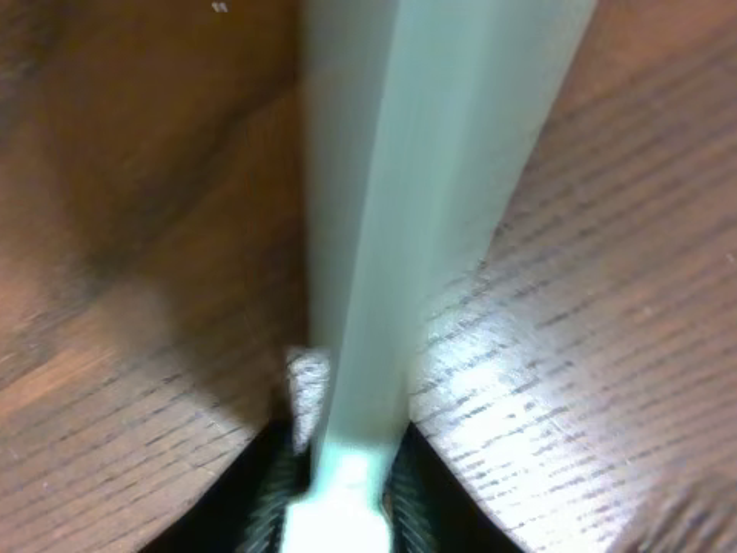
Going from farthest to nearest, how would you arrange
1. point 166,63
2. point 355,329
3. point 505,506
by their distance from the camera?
point 505,506 > point 355,329 > point 166,63

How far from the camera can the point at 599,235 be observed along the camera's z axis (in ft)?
0.261

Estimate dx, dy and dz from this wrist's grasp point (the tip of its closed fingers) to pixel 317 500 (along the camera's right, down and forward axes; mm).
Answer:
(-4, 10, 4)

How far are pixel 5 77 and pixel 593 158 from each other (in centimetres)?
8.3

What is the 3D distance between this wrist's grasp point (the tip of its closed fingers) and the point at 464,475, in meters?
0.027

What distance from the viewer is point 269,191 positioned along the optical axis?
7.4 cm

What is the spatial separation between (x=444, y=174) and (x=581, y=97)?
21 millimetres

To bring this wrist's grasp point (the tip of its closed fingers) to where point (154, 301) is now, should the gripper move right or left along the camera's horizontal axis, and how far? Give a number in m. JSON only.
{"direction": "left", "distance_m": 0.030}

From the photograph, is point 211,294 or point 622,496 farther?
point 622,496

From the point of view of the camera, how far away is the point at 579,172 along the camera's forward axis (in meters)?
0.075

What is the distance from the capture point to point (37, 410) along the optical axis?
90 mm

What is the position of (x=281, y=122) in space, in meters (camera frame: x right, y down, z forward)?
(-0.012, -0.022, 0.069)

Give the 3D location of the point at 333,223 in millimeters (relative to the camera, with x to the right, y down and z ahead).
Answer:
(-5, -8, 77)

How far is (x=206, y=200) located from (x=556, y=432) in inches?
3.02

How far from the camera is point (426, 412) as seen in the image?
3.68 inches

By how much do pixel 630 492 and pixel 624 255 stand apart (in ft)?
0.182

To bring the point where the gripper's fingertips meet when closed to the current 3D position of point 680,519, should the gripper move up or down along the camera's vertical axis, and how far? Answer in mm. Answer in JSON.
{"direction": "down", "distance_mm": 18}

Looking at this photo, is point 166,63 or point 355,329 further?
point 355,329

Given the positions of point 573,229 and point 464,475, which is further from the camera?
point 464,475

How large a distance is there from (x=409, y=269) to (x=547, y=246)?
0.072ft

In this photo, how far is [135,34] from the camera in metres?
0.063

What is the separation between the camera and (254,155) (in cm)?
7.1

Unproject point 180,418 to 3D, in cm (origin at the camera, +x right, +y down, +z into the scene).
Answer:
(-3.6, 2.7, 9.2)

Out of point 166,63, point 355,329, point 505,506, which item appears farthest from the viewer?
point 505,506

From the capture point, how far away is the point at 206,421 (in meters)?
0.093

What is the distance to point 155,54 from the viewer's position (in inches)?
2.54
